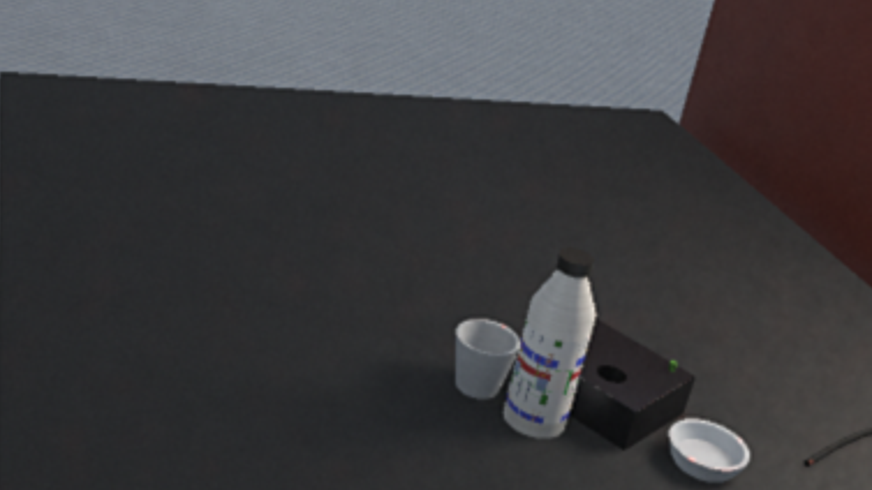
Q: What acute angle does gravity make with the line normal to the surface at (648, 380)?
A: 0 deg.
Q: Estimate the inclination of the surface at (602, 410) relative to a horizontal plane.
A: 89 deg.
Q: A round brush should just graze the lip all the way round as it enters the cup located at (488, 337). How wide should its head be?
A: 53 mm.
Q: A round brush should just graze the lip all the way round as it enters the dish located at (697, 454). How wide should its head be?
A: 64 mm.
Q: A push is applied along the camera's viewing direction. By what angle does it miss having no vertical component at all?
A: 27 deg.
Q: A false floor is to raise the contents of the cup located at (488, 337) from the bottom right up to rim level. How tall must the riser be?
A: 51 mm.
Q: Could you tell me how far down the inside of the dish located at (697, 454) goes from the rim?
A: 15 mm.
